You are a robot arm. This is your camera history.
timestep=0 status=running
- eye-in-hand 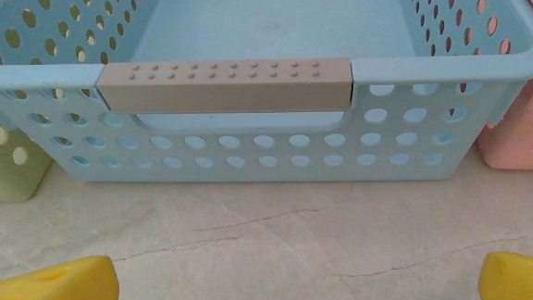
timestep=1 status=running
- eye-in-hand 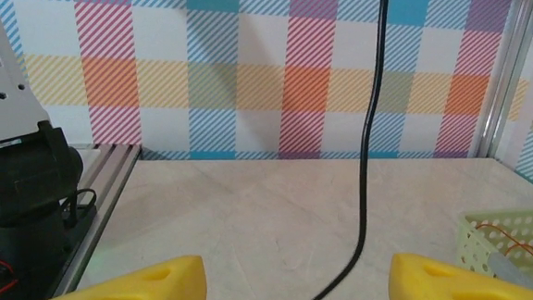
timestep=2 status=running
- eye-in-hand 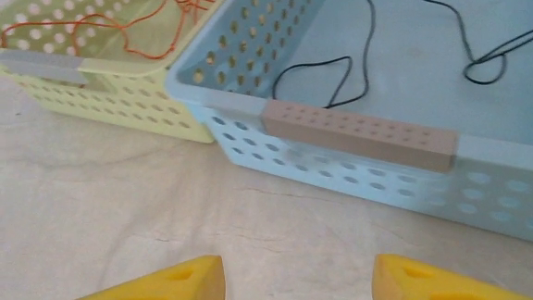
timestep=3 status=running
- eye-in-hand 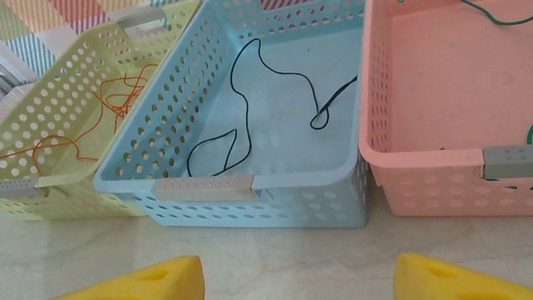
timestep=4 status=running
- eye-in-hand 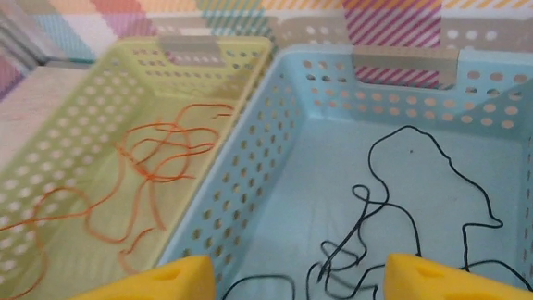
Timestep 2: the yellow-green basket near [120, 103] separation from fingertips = 22 cm
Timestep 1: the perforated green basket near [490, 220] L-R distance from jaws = right: 22 cm
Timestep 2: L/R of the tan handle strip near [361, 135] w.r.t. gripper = right
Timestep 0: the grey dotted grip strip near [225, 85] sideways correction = left: 2 cm
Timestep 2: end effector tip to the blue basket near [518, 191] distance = 10 cm
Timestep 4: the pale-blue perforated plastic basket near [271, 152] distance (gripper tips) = 23 cm
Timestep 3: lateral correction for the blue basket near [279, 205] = left
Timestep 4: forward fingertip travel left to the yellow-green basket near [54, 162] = 25 cm
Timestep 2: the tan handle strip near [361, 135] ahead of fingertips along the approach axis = 6 cm
